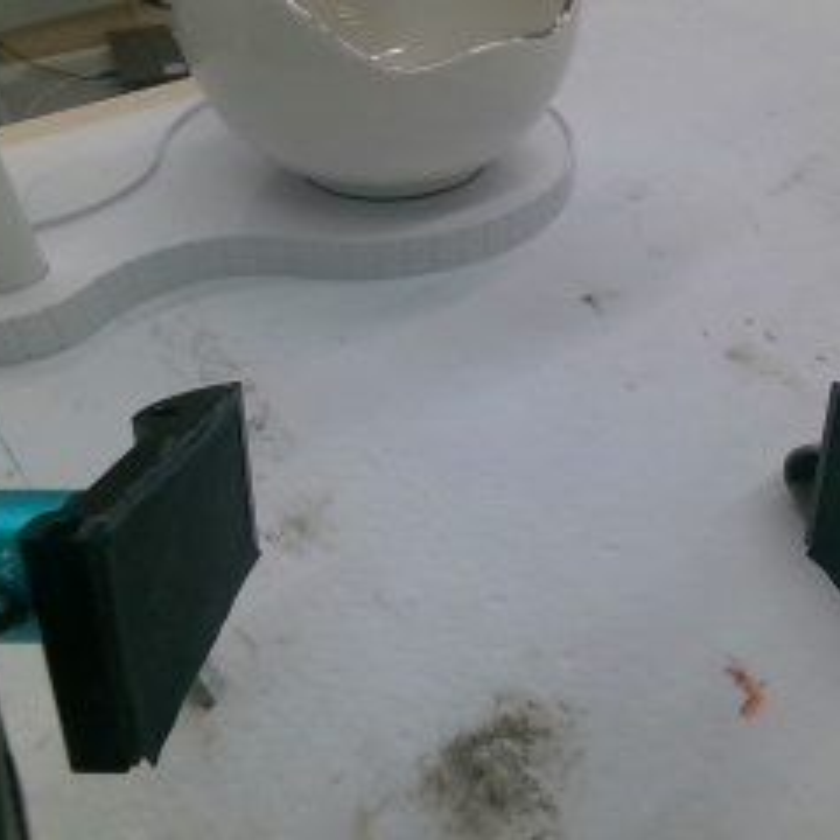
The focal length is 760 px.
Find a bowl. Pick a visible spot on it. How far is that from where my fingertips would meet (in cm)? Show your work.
Where the fingertips would meet: pixel (530, 470), depth ~ 11.4 cm
Bowl: pixel (379, 92), depth ~ 22.4 cm
Ahead = object depth - fingertip depth = 22.4 - 11.4 = 11.0 cm
Right of the fingertips ~ -3.5 cm
Down from the fingertips ~ -10.4 cm
Distance = sqrt(ahead**2 + right**2 + down**2) = sqrt(11.0**2 + (-3.5)**2 + (-10.4)**2) = 15.5 cm
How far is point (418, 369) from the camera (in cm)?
23.0
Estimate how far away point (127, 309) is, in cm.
24.9
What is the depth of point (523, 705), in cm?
15.4
